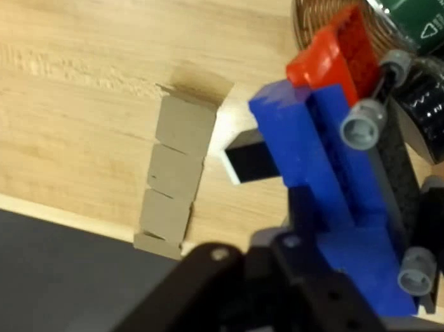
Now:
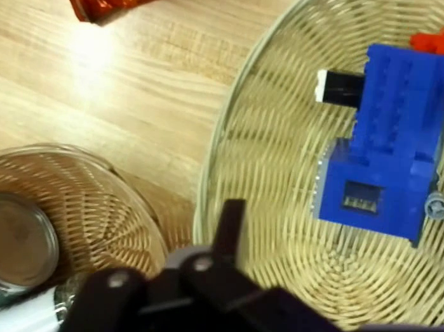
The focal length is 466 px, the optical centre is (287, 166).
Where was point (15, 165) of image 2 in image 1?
out of view
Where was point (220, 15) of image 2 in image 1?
out of view
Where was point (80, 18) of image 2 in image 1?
out of view
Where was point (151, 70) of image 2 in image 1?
out of view
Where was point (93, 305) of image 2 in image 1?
on the gripper
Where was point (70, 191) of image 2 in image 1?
out of view
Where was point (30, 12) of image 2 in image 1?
out of view
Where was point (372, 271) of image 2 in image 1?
out of view
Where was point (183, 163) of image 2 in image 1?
out of view
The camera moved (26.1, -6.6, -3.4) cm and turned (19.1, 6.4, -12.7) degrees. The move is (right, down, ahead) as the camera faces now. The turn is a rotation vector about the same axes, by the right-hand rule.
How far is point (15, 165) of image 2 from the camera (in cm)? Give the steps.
In image 1: out of view, so can't triangulate
Estimated depth ≈ 28.4 cm
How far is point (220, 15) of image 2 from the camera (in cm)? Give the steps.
In image 1: out of view, so can't triangulate
Estimated depth ≈ 29.0 cm
